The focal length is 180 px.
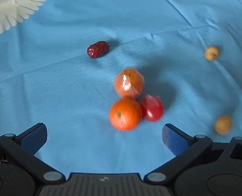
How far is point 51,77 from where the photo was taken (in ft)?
0.74

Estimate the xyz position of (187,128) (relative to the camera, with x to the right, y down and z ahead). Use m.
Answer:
(0.086, 0.040, 0.217)

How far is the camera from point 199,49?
0.28 m

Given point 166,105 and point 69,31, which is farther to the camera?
point 69,31

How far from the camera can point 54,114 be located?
206 millimetres

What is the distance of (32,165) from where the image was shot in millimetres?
67

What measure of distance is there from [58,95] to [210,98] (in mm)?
215

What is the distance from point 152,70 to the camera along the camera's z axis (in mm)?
250

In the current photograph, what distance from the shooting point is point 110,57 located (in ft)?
0.82

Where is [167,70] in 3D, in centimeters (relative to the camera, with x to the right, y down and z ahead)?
(7.0, -4.0, 25.3)

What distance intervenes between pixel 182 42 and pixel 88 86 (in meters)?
0.18

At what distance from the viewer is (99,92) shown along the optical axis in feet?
0.74

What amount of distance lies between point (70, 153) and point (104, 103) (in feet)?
0.24

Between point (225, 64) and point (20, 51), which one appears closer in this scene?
point (20, 51)

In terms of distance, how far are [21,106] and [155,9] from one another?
0.970 ft

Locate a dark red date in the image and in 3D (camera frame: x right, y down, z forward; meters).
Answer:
(97,49), at (-0.032, -0.068, 0.239)

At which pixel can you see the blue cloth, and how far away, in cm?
(39, 71), 22.8 cm

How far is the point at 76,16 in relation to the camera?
0.28 metres

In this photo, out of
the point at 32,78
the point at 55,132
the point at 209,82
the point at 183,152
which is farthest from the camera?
the point at 209,82
